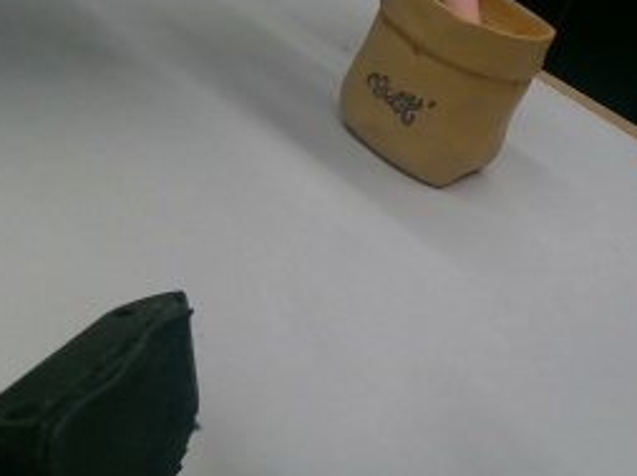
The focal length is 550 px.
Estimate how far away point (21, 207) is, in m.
0.178
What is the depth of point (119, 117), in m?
0.230
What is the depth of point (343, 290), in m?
0.195
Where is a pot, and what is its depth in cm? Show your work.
Pixel: (444, 89)
Endpoints: (367, 38), (511, 110)
Size in the image = sqrt((511 - 367)**2 + (110 - 38)**2) = 161 px
Physical size ~ 7.3 cm
Distance from the camera = focal length * physical size / size in the image = 550 * 7.3 / 161 = 24.9 cm
